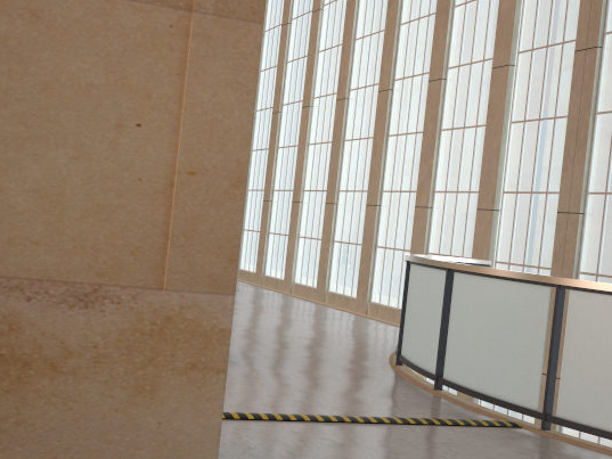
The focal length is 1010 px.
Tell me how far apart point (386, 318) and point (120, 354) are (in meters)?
22.1

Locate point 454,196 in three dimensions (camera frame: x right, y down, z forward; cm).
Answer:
(387, -86, 2631)

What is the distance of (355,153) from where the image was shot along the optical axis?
107ft

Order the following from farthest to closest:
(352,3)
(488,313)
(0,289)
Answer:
(352,3), (488,313), (0,289)

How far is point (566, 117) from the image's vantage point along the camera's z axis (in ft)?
72.2

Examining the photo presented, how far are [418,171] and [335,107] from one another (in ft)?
22.8

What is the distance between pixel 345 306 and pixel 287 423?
21510mm

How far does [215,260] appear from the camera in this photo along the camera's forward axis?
7591 mm

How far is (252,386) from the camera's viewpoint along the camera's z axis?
12.5m

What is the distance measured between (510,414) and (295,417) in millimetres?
13445

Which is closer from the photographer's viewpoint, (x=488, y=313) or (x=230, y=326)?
(x=230, y=326)

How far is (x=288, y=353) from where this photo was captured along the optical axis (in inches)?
634

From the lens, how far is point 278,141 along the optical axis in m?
39.5

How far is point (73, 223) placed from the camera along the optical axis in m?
7.23

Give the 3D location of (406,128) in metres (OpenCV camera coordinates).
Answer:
(2.92, -2.95, 29.32)

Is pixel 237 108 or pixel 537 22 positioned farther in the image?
pixel 537 22

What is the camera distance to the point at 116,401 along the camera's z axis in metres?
7.36

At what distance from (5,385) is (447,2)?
22398 mm

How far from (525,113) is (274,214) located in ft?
56.3

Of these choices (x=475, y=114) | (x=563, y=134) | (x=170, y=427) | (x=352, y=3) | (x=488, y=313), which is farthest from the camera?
(x=352, y=3)

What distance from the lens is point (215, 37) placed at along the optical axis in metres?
7.53

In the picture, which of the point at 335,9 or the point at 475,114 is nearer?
the point at 475,114

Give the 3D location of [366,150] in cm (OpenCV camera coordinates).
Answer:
(190, -247, 3171)
